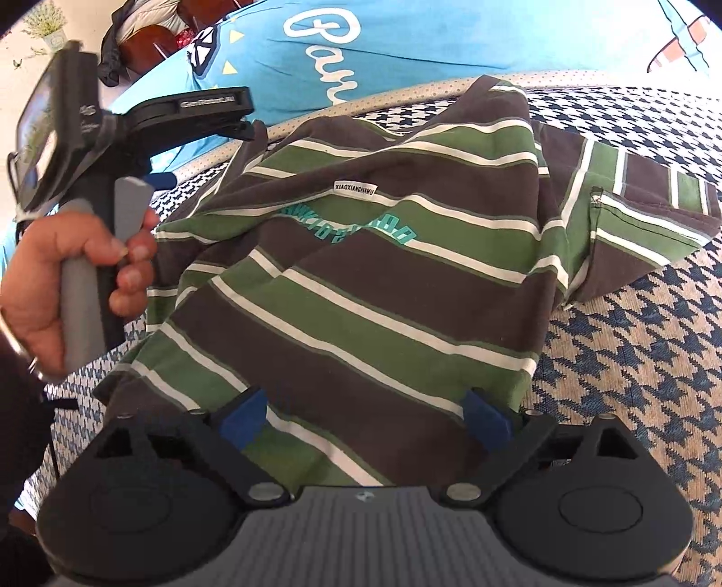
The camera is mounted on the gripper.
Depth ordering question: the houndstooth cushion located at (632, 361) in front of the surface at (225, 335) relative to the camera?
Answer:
yes
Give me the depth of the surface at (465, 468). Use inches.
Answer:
The depth is 4.9 in.
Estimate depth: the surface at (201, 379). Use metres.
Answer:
Approximately 0.171 m.
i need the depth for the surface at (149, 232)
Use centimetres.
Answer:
Estimated at 18.7 cm.
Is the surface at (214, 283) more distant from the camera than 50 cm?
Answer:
no
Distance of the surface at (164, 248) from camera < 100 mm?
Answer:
no
